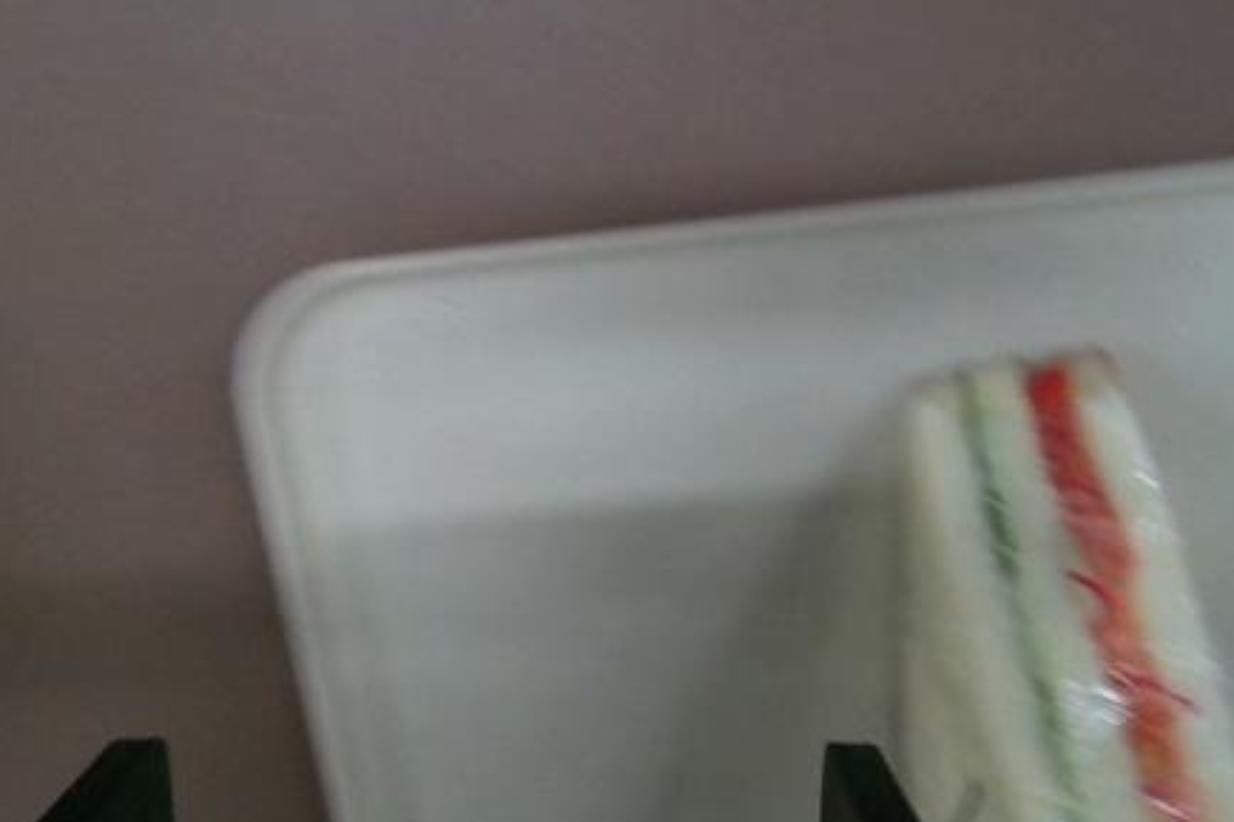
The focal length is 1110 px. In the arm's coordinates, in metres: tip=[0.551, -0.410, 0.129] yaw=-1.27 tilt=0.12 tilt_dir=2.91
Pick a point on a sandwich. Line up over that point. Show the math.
Sandwich: at (1079, 647)
Spot straight below the gripper: (568, 469)
Gap right in the image ≈ 0.114 m
Gap up in the image ≈ -0.021 m
Image right, in the arm's axes = (cos(yaw), sin(yaw)) = (cos(-1.27), sin(-1.27)) = (0.296, -0.955)
Image up, in the arm's axes = (-sin(yaw), cos(yaw)) = (0.955, 0.296)
Move = gap right · image right + gap up · image up = 0.114 · (0.296, -0.955) + (-0.021) · (0.955, 0.296) = (0.014, -0.115) m
New position = tip + move = (0.551, -0.410) + (0.014, -0.115) = (0.565, -0.525) m
Distance to move = √(0.014² + (-0.115)²) = 0.116 m
Lined up before the move (within 0.02 m)? 0.116 ≥ 0.02, so no
